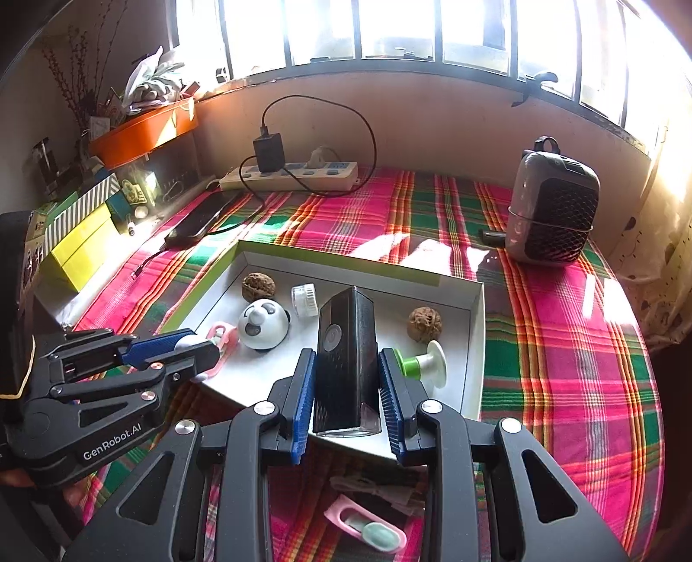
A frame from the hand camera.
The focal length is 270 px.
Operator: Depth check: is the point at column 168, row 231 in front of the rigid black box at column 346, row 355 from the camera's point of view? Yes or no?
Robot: no
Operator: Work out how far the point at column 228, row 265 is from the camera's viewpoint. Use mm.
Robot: about 253 millimeters
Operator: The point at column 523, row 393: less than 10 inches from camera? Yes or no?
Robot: yes
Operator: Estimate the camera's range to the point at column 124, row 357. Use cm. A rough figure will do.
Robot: about 12 centimeters
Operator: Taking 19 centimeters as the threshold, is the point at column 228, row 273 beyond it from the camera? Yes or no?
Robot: yes
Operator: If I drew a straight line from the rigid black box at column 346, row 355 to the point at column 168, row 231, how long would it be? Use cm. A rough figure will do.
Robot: about 42 centimeters
